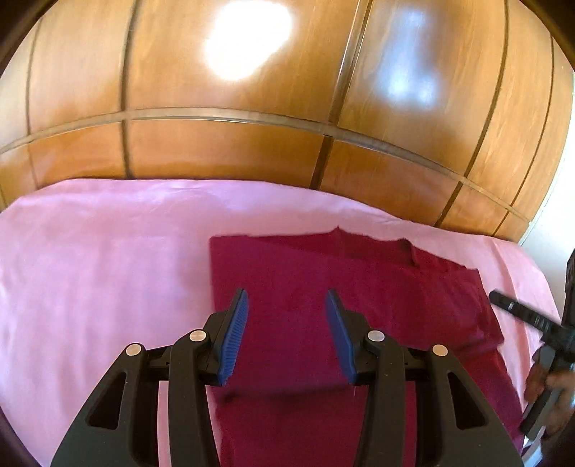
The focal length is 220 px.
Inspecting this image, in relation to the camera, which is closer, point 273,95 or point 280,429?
point 280,429

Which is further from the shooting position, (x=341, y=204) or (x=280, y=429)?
(x=341, y=204)

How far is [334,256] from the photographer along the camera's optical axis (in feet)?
0.834

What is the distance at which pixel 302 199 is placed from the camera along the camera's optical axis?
1.261 ft

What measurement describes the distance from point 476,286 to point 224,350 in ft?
1.369

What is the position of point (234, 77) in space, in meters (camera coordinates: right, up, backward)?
(-0.088, 0.265, -0.282)

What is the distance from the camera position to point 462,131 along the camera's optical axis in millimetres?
341

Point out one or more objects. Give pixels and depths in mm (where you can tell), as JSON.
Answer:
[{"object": "dark red garment", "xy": [360, 280], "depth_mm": 233}, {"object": "pink sheet", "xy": [90, 269]}]

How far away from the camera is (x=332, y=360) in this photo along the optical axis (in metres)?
0.169

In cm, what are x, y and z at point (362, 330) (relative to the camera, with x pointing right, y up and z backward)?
(3.1, -3.8, -8.3)

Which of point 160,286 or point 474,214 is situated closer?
point 160,286

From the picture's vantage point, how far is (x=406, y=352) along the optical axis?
0.071 m

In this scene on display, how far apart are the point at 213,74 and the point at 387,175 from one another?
1.275ft

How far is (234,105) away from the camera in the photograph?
0.315 meters

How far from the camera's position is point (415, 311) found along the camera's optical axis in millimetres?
212

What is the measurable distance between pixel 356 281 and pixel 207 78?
0.378 meters

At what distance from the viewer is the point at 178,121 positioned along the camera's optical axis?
1.034ft

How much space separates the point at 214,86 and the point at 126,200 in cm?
23.8
